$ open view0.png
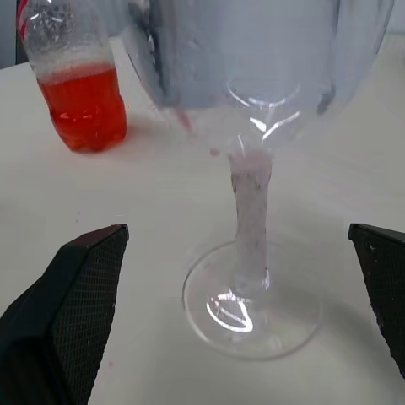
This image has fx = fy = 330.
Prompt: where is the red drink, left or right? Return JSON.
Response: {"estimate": "left"}

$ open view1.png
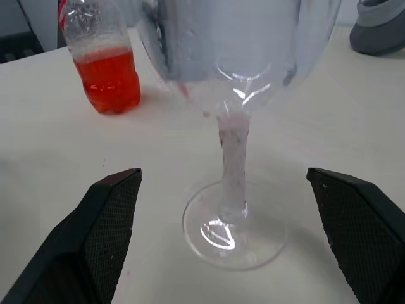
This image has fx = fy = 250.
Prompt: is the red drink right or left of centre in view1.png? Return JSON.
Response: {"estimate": "left"}

